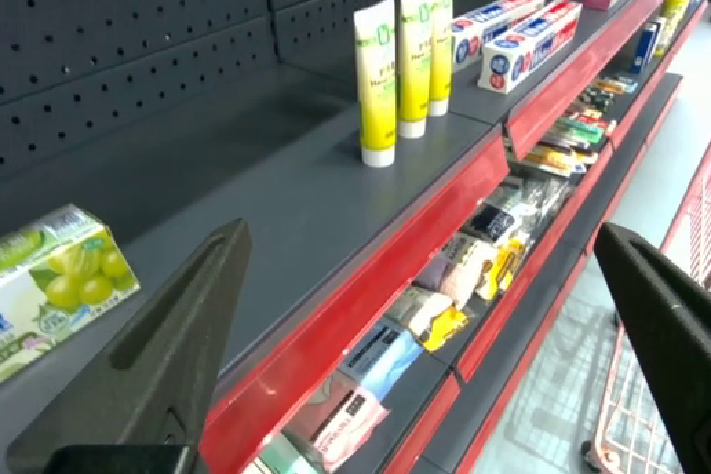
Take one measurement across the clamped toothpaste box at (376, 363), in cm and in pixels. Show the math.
Actual size ≈ 11.5 cm
Edges: (360, 383), (405, 329)
Size in the image = sqrt((405 - 360)^2 + (383 - 329)^2) = 70 px
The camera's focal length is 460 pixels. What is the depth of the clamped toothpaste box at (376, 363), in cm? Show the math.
Distance from the camera = focal length * actual size / size in the image = 460 * 11.5 / 70 = 75.6 cm
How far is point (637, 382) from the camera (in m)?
1.286
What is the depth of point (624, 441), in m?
1.153
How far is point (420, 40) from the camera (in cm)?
36.0
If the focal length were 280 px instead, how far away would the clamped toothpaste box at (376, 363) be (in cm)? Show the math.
Distance from the camera = focal length * actual size / size in the image = 280 * 11.5 / 70 = 46.0 cm
